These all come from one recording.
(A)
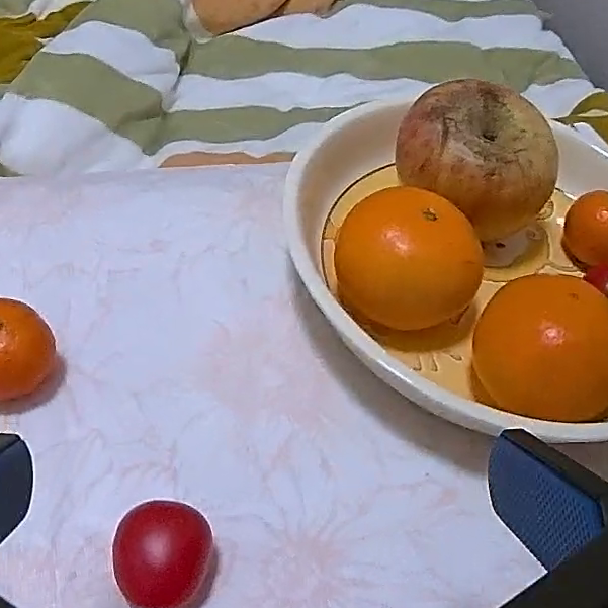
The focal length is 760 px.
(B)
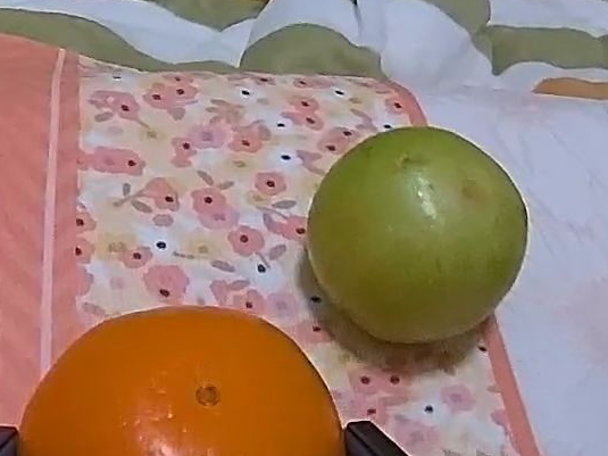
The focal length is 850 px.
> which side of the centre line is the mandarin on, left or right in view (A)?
right
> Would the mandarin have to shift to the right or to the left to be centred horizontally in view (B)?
right
